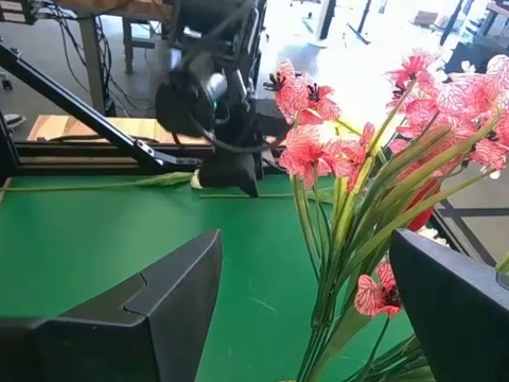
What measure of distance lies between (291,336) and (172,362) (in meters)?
0.398

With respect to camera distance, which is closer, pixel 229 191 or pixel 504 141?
pixel 504 141

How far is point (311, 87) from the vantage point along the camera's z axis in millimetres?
196

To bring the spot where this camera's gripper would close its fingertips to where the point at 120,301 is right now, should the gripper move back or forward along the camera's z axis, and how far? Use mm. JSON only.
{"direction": "back", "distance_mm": 44}

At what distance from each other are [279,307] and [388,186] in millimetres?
324

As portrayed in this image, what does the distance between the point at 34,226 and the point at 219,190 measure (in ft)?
0.911

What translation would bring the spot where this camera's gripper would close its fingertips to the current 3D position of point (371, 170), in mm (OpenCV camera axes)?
(46, -29, 78)

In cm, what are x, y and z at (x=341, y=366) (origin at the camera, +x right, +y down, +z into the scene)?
(10.8, 21.5, 41.3)

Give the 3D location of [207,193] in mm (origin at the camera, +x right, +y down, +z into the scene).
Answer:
(-80, 4, 608)

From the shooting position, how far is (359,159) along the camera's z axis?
0.172 metres

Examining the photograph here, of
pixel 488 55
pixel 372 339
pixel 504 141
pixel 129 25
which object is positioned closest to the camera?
pixel 504 141

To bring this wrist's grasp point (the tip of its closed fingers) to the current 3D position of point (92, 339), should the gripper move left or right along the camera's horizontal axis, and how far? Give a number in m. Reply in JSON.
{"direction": "left", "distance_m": 0.040}

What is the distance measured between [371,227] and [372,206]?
1.3cm

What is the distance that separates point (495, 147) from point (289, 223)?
45.1 centimetres

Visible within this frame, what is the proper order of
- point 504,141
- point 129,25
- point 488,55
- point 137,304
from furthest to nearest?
1. point 488,55
2. point 129,25
3. point 504,141
4. point 137,304

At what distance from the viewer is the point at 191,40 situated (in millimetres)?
362

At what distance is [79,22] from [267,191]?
47.97 inches

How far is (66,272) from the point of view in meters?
0.461

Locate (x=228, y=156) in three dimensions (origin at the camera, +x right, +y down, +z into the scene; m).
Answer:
(-0.029, -0.041, 0.407)

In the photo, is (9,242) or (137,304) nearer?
(137,304)

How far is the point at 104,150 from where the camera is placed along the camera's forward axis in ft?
2.059

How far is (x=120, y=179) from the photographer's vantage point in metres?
0.605

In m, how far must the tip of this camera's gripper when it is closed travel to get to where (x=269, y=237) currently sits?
0.446

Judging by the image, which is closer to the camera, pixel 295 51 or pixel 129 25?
pixel 129 25

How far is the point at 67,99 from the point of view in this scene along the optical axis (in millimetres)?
512

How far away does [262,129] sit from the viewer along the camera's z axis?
0.443 meters

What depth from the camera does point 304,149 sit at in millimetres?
171
